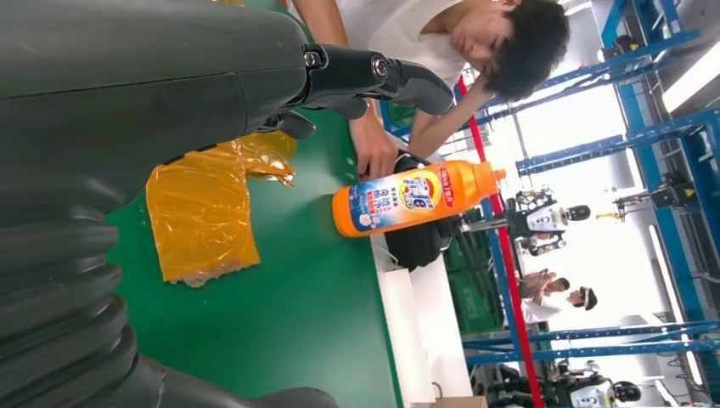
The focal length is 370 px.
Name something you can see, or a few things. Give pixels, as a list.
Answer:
- crinkled yellow sheet (204, 209)

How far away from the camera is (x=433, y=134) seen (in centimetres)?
98.3
